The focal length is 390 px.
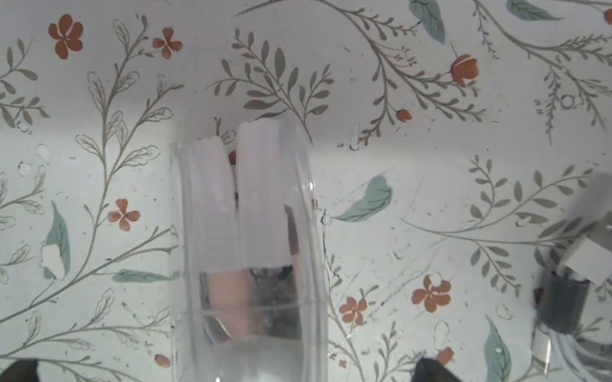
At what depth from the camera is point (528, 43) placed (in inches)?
6.79

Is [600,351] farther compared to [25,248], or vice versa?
[600,351]

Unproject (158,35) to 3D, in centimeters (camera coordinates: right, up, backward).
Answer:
(-6.3, 6.2, -15.3)

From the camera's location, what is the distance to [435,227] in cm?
18.1

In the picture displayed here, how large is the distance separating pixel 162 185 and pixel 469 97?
13.5cm

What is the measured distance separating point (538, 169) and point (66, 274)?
0.690ft

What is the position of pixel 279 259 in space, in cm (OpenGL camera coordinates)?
(-1.3, -2.8, -17.6)

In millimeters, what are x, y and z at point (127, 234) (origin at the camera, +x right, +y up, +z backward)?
(-81, -19, -166)

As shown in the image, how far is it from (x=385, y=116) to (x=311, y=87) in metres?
0.033

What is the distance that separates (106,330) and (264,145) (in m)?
0.109

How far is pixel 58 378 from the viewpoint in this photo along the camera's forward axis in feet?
0.571

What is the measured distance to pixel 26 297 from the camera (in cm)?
16.6

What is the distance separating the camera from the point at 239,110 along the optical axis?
0.534 ft

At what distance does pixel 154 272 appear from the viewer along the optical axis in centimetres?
17.0

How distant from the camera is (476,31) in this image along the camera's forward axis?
0.169 meters

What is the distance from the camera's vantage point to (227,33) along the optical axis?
157 millimetres

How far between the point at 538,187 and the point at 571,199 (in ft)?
0.047

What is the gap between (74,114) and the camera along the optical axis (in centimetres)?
15.5

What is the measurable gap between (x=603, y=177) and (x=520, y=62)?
57 millimetres

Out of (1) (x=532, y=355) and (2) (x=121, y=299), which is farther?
(1) (x=532, y=355)

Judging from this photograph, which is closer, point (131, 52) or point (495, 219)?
point (131, 52)
